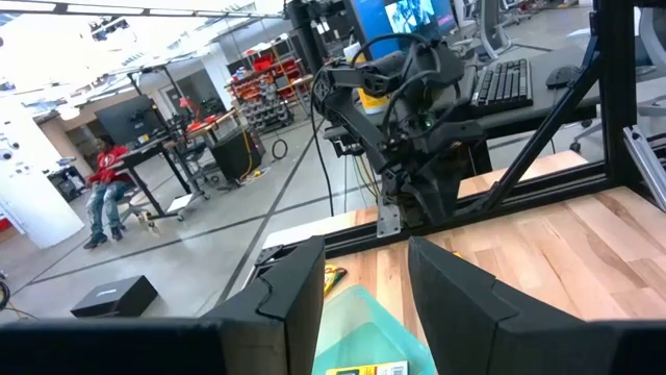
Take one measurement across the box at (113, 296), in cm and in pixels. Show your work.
Real size ≈ 54.9 cm
Edges: (84, 297), (156, 296)
Apparent size = √((156 − 84)² + (297 − 296)²) = 72 px
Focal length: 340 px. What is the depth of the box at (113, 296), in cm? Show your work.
Distance = focal length × real size / apparent size = 340 × 54.9 / 72 = 259.2 cm
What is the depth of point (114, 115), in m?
3.686
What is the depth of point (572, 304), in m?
0.424
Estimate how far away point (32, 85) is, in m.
4.545
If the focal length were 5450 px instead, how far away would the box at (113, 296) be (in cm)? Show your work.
Distance = focal length × real size / apparent size = 5450 × 54.9 / 72 = 4155.6 cm
